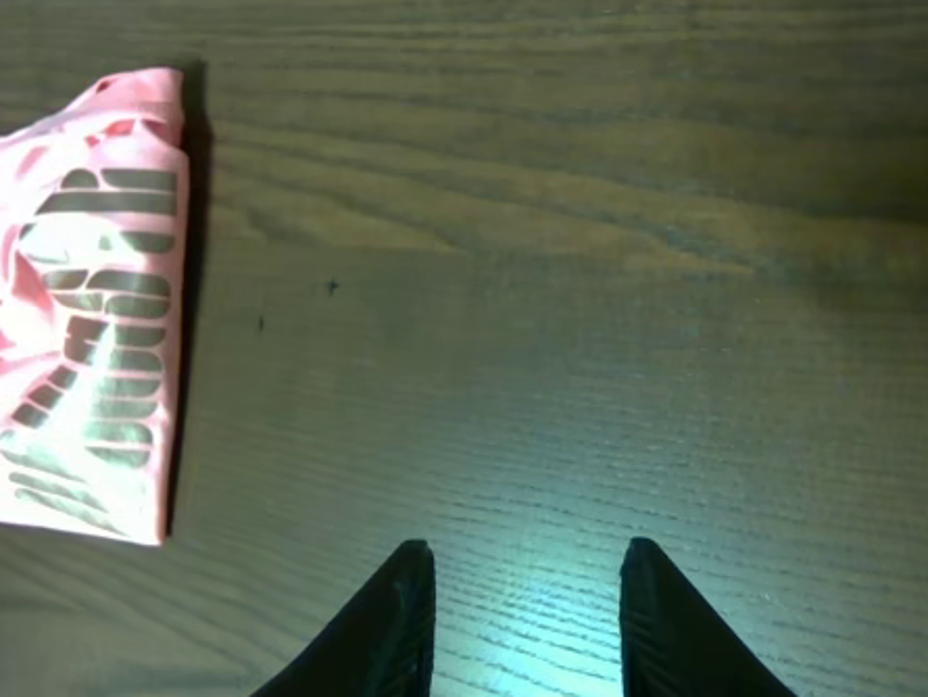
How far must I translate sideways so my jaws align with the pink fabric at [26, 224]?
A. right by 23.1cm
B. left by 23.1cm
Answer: B
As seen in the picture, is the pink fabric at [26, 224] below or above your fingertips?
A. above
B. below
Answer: A
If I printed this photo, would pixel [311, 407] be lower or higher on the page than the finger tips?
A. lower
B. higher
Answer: B
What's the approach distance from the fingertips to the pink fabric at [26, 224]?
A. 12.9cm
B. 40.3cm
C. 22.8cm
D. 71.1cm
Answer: C
